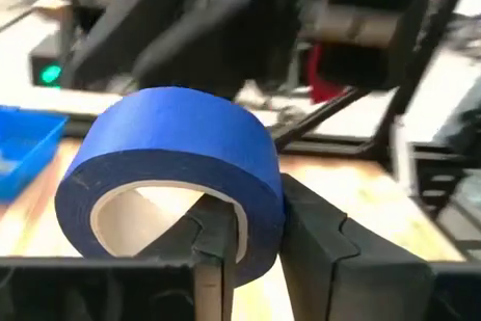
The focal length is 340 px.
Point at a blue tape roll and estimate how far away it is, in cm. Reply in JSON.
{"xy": [172, 135], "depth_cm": 7.2}
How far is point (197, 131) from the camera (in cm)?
7.4
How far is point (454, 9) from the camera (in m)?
0.549
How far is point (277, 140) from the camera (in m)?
0.638
